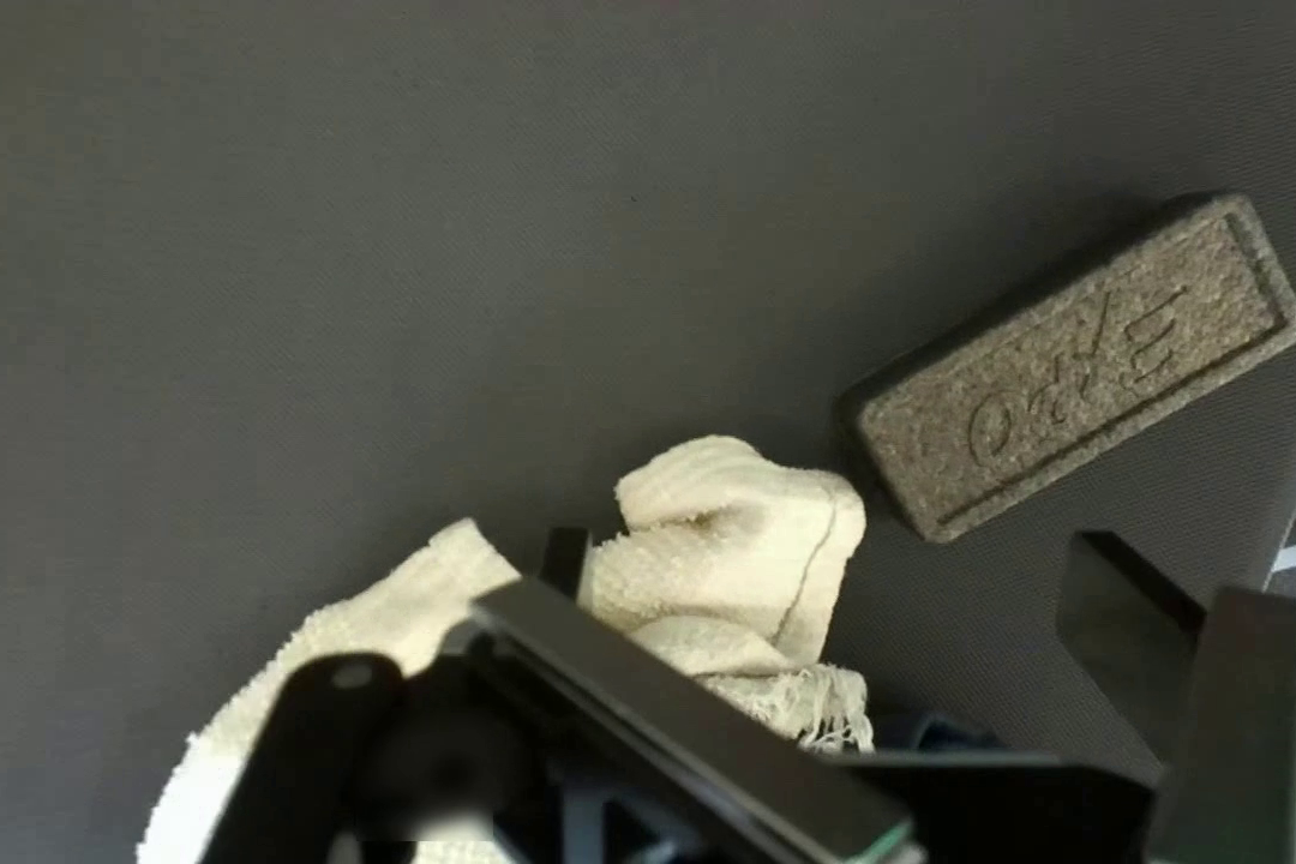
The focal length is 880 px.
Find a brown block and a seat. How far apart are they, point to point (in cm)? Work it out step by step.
Brown block: pixel (1074, 372), depth ≈ 25.6 cm
Seat: pixel (372, 288), depth ≈ 25.1 cm
Gap across the image ≈ 20.4 cm
Depth gap = 25.6 - 25.1 = 0.5 cm
Distance = √(gap across the image² + depth gap²) = √(20.4² + 0.5²) = 20.4 cm
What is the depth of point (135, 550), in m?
0.26
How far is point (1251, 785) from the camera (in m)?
0.08
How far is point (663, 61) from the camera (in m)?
0.25
